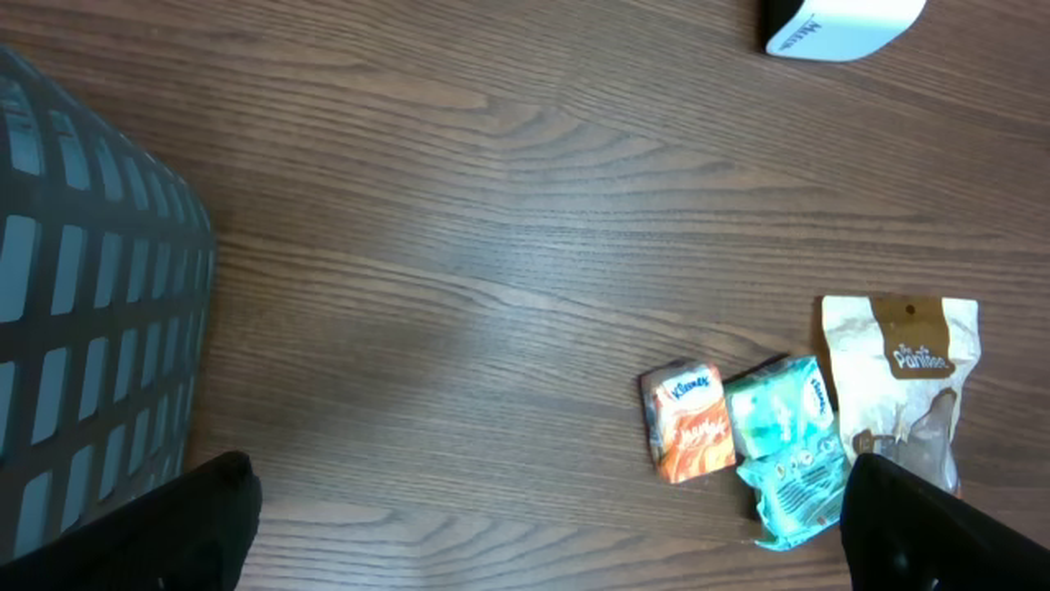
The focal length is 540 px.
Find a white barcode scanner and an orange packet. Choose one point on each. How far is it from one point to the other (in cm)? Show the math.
White barcode scanner: at (826, 30), depth ≈ 36.6 cm
Orange packet: at (686, 416), depth ≈ 36.1 cm
Difference across the image ≈ 28.4 cm
Depth difference = 36.6 − 36.1 = 0.5 cm
Straight-line distance = √(difference across the image² + depth difference²) = √(28.4² + 0.5²) = 28.4 cm
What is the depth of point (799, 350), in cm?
41.3
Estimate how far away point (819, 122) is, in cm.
41.1
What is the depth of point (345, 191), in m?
0.342
